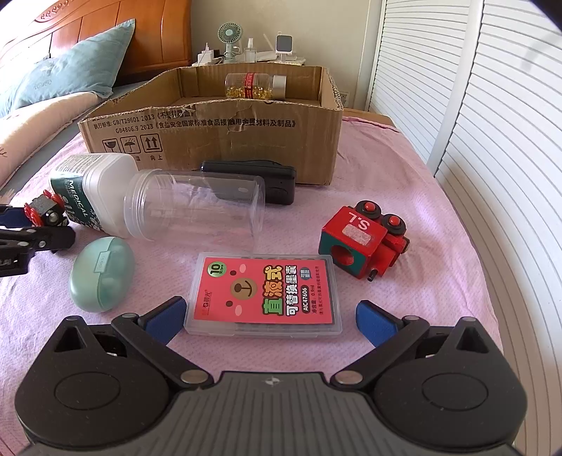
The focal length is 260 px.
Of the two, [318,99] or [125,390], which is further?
[318,99]

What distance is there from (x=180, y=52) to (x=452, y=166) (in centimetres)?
109.8

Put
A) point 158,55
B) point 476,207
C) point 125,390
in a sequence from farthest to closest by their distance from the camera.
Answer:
point 158,55, point 476,207, point 125,390

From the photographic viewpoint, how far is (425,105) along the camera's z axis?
601 millimetres

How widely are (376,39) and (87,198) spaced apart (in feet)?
4.394

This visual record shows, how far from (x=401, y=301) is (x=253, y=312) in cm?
9.9

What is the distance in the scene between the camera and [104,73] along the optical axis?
2.372 ft

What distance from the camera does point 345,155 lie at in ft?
0.936

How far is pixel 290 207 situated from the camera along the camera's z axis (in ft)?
0.715

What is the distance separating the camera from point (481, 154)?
35.4cm

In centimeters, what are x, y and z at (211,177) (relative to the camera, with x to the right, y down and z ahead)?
(-4.0, -4.2, 16.7)

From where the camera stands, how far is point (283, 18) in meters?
0.886

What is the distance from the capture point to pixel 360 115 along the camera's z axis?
1.278 ft

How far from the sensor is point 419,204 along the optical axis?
0.224 meters

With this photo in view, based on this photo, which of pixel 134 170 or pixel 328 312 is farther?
pixel 134 170

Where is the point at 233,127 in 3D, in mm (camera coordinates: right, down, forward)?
(-31, -92, 197)

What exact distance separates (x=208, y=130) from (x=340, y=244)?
13.9 centimetres

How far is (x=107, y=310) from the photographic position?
0.479 ft

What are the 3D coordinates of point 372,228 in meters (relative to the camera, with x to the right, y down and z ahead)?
(0.067, -0.008, 0.165)

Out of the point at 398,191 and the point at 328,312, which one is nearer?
the point at 328,312

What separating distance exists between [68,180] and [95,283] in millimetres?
89

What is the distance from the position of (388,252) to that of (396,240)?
11 mm

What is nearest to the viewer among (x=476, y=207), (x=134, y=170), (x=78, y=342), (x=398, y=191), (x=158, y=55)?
(x=78, y=342)
